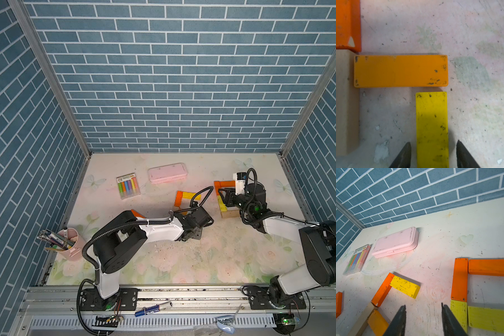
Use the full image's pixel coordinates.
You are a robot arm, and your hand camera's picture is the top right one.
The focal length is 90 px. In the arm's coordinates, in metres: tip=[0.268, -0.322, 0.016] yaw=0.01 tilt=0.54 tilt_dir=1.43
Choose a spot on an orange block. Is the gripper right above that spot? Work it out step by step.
Orange block: pixel (337, 24)
Going straight down, the gripper lands at: (433, 142)
Offset right in the image ≈ -0.086 m
Offset up in the image ≈ 0.105 m
Image right, in the arm's axes = (cos(yaw), sin(yaw)) = (cos(0.01), sin(0.01)) = (1.000, 0.010)
Image up, in the arm's axes = (-sin(yaw), cos(yaw)) = (-0.010, 1.000)
Move = offset right × image right + offset up × image up = -0.086 × (1.000, 0.010) + 0.105 × (-0.010, 1.000) = (-0.087, 0.104) m
New position = tip + move = (0.268, -0.322) + (-0.087, 0.104) = (0.181, -0.218) m
Distance to move = √((-0.087)² + 0.104²) = 0.136 m
Lined up (within 0.02 m)? 0.136 ≥ 0.02, so no
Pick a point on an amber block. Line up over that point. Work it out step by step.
Amber block: pixel (400, 71)
Going straight down, the gripper lands at: (433, 142)
Offset right in the image ≈ -0.030 m
Offset up in the image ≈ 0.065 m
Image right, in the arm's axes = (cos(yaw), sin(yaw)) = (cos(0.01), sin(0.01)) = (1.000, 0.010)
Image up, in the arm's axes = (-sin(yaw), cos(yaw)) = (-0.010, 1.000)
Move = offset right × image right + offset up × image up = -0.030 × (1.000, 0.010) + 0.065 × (-0.010, 1.000) = (-0.031, 0.065) m
New position = tip + move = (0.268, -0.322) + (-0.031, 0.065) = (0.237, -0.257) m
Distance to move = √((-0.031)² + 0.065²) = 0.072 m
Lined up before the move (within 0.02 m)? 0.072 ≥ 0.02, so no
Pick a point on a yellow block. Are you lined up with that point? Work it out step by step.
Yellow block: pixel (431, 123)
Going straight down, the gripper lands at: (433, 142)
Offset right in the image ≈ -0.003 m
Offset up in the image ≈ 0.021 m
Image right, in the arm's axes = (cos(yaw), sin(yaw)) = (cos(0.01), sin(0.01)) = (1.000, 0.010)
Image up, in the arm's axes = (-sin(yaw), cos(yaw)) = (-0.010, 1.000)
Move = offset right × image right + offset up × image up = -0.003 × (1.000, 0.010) + 0.021 × (-0.010, 1.000) = (-0.003, 0.021) m
New position = tip + move = (0.268, -0.322) + (-0.003, 0.021) = (0.265, -0.301) m
Distance to move = √((-0.003)² + 0.021²) = 0.021 m
Lined up (within 0.02 m)? 0.021 ≥ 0.02, so no
